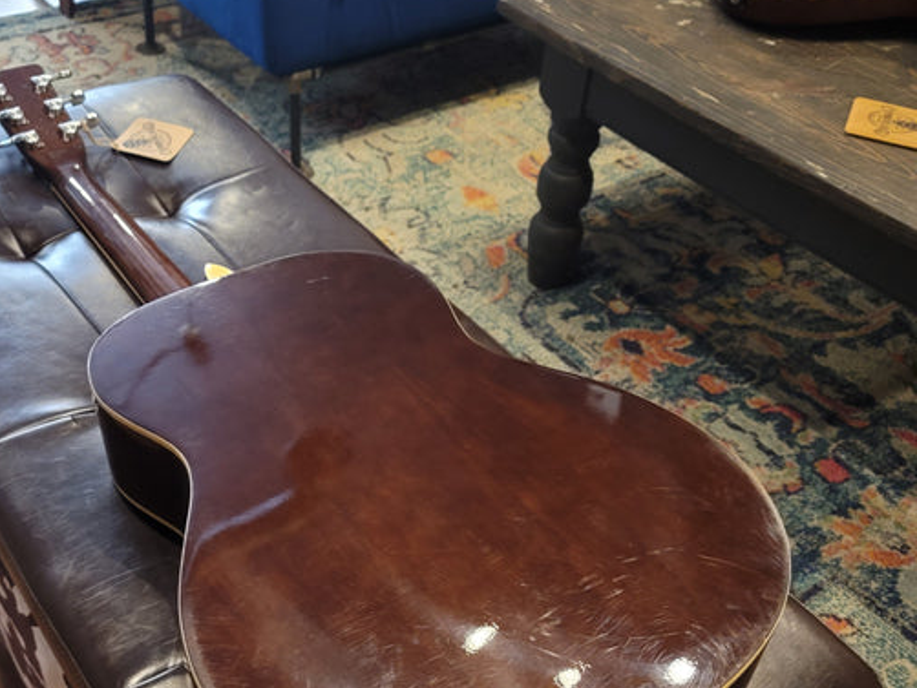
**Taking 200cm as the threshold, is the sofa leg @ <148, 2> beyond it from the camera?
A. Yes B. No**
A

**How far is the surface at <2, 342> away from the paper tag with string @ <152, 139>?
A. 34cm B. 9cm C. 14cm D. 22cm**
A

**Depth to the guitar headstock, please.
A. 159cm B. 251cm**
A

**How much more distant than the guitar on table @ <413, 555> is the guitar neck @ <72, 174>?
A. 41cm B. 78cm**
A

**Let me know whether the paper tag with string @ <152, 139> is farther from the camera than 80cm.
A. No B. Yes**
B

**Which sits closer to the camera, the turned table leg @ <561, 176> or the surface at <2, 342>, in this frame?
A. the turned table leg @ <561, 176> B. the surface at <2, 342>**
B

